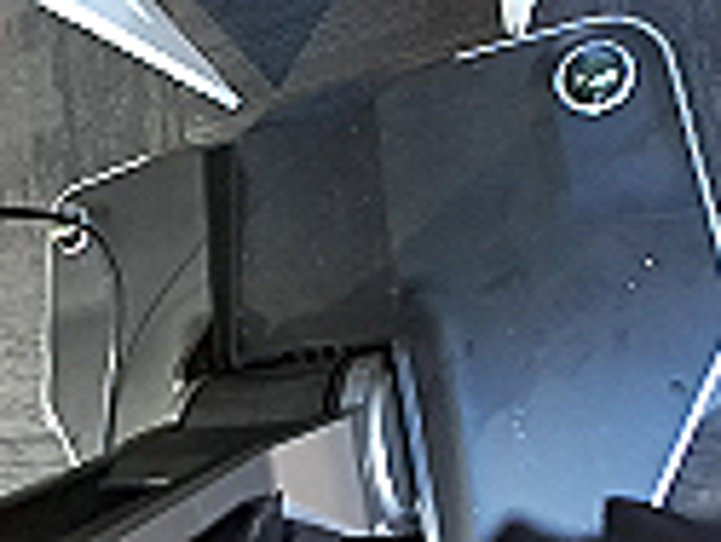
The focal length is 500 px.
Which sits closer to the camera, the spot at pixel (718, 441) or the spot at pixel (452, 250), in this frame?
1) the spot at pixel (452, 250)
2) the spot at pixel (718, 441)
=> 1
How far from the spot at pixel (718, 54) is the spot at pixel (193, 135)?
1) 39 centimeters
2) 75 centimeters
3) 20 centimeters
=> 2
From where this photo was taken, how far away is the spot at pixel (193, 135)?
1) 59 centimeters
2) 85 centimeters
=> 2
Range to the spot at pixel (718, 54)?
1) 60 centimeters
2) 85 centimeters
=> 1
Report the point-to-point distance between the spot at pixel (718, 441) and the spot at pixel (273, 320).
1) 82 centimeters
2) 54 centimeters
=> 2
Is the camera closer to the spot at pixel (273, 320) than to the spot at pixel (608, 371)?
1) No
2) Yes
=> 1
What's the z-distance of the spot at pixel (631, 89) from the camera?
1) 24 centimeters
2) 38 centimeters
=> 2
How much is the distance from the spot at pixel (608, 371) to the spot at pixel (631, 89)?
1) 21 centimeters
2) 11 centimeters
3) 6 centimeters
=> 1
